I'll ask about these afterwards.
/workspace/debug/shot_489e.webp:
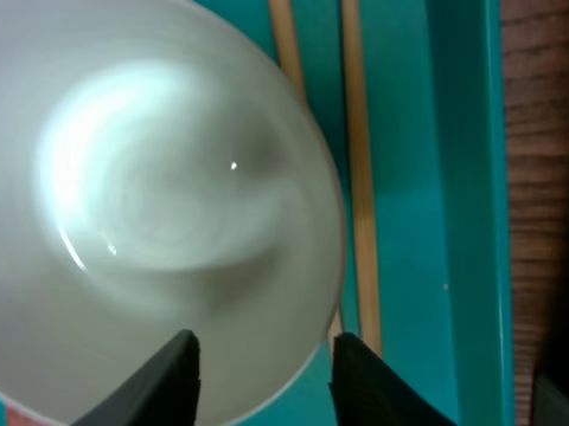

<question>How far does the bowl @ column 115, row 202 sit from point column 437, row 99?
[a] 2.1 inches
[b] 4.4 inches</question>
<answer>b</answer>
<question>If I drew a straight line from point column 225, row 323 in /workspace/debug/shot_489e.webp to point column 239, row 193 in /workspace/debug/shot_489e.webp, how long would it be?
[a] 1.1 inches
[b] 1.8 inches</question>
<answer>b</answer>
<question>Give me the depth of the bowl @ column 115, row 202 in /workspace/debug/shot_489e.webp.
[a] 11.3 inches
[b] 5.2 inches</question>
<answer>b</answer>
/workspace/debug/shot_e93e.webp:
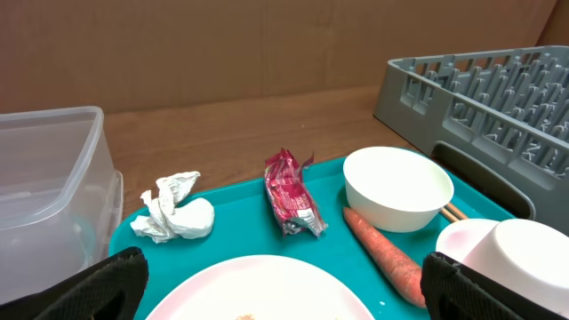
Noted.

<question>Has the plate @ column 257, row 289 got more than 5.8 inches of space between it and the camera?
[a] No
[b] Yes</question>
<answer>b</answer>
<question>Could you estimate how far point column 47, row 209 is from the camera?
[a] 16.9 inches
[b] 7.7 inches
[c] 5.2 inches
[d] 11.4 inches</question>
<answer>b</answer>
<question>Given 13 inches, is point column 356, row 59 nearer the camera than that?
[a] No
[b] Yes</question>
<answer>a</answer>
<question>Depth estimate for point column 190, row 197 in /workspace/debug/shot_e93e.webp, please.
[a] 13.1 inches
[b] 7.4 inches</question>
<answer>a</answer>
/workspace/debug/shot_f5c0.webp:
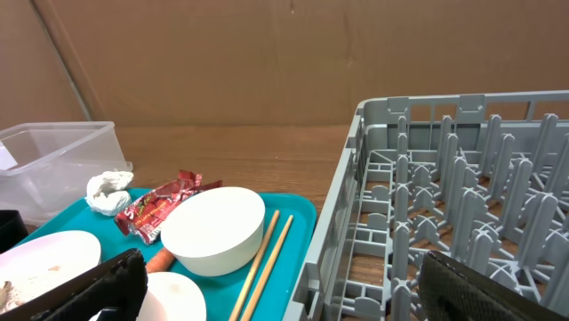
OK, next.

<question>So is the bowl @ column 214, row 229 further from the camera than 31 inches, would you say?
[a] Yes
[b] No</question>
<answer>b</answer>
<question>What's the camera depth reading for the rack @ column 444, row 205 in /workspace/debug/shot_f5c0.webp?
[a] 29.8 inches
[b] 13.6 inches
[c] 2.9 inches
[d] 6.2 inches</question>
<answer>b</answer>
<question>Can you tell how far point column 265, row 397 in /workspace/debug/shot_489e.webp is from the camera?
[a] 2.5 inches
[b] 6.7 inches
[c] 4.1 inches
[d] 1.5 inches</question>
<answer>c</answer>
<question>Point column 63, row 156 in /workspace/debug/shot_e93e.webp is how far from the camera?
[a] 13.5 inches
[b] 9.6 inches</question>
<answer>a</answer>
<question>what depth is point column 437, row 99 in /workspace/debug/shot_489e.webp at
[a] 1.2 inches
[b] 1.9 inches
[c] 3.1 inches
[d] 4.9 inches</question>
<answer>d</answer>
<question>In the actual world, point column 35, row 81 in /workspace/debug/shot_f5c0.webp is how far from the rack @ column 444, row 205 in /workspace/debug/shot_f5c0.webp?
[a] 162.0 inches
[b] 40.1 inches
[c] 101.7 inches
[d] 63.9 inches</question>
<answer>b</answer>
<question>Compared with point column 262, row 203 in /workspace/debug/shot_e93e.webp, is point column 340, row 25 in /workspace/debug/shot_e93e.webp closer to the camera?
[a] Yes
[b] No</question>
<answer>b</answer>
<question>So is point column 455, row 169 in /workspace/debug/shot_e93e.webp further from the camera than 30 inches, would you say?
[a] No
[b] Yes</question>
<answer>a</answer>
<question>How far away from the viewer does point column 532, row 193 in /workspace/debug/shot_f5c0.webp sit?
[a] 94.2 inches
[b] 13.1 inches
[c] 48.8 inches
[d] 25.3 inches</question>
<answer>b</answer>
